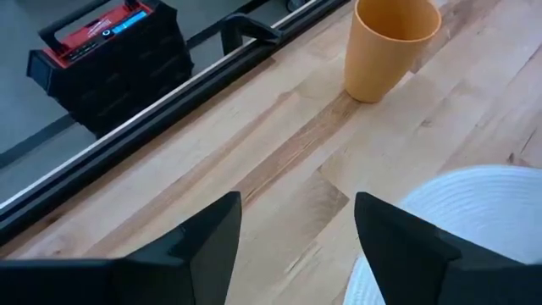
Horizontally, the cup at pixel (391, 42) is offset from the gripper to the right.
The gripper's remaining advance to be level with the cup at pixel (391, 42) is 0.184 meters.
